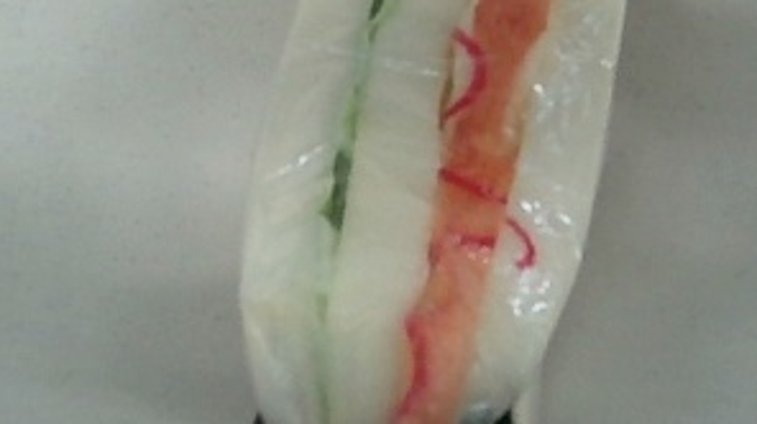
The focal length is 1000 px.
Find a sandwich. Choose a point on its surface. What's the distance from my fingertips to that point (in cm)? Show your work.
Where the fingertips would meet: at (401, 392), depth ≈ 16.3 cm
Sandwich: at (446, 190), depth ≈ 12.9 cm
Ahead = object depth - fingertip depth = 12.9 - 16.3 = -3.4 cm
Right of the fingertips ≈ 0.8 cm
Down from the fingertips ≈ -3.7 cm
Total distance = sqrt(ahead^2 + right^2 + down^2) = sqrt((-3.4)^2 + 0.8^2 + (-3.7)^2) = 5.1 cm
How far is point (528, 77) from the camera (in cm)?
13.8
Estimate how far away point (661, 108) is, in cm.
20.0
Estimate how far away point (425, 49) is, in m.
0.141
